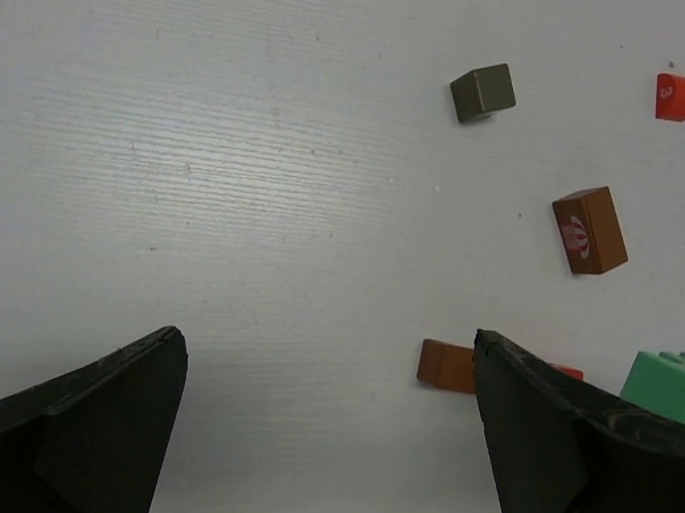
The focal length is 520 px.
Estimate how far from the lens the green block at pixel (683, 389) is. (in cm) 22.6 centimeters.
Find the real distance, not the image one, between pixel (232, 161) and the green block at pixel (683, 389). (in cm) Estimated: 26.7 centimeters.
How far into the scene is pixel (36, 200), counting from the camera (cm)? Estimated at 28.8 centimeters.
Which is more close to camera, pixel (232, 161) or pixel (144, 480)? Pixel (144, 480) is in front.
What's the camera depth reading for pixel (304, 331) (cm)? The depth is 33.7 centimeters.
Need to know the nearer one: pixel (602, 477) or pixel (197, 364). pixel (602, 477)
